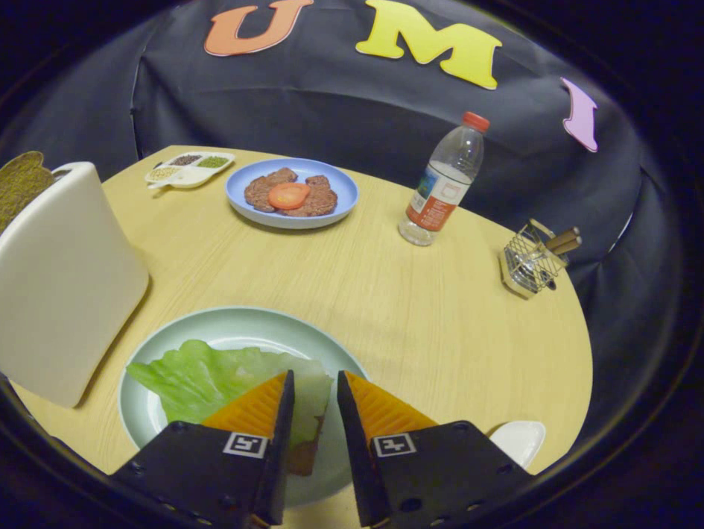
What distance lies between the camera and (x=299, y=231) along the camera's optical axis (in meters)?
0.313

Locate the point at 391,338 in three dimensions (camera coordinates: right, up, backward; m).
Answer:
(0.040, -0.082, -0.224)

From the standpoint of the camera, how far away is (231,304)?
0.204 m

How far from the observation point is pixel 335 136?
528 mm

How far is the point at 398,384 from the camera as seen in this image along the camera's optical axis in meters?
0.187

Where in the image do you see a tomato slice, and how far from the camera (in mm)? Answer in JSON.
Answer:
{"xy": [287, 195], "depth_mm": 320}

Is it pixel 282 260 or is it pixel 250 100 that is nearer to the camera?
pixel 282 260

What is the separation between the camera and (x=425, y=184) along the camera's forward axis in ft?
0.960

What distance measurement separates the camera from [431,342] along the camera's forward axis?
23.3 cm

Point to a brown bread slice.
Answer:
[6, 195]

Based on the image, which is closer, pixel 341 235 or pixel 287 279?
pixel 287 279

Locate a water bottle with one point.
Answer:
(444, 185)

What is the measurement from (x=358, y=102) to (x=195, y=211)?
0.472 metres

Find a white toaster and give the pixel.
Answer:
(56, 285)

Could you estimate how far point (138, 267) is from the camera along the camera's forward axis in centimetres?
15.5

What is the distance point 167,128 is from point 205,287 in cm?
74.2

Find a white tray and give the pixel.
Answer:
[518,439]

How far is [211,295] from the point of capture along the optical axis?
0.204m

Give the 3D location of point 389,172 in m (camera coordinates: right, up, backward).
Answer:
(0.105, 0.277, -0.590)

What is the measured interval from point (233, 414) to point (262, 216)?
0.818 feet

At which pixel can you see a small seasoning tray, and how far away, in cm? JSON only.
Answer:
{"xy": [189, 168], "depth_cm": 34.2}

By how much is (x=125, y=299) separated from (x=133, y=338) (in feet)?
0.141

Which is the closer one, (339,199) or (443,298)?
(443,298)
